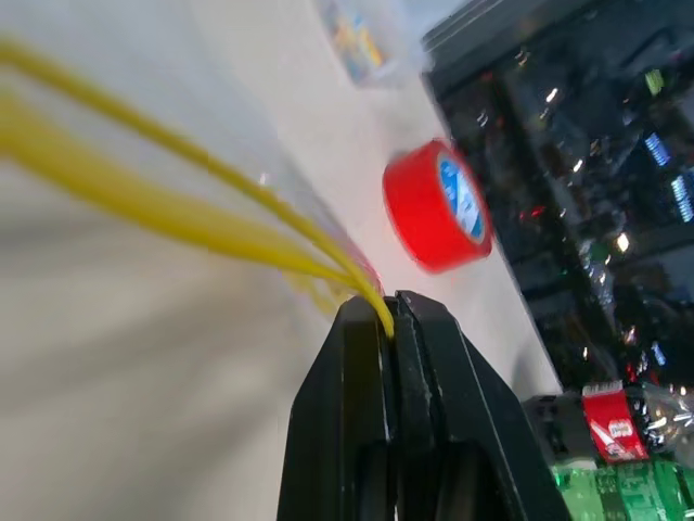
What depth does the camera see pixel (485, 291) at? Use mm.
Close to 467 millimetres.
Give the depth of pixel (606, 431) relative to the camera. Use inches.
Roughly 13.1 inches.
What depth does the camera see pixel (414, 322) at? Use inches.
3.0 inches or so.
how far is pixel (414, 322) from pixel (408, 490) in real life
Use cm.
About 2.7 centimetres.
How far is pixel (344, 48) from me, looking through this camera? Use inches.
It's 14.4 inches away.
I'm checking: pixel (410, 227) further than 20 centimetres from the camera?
yep
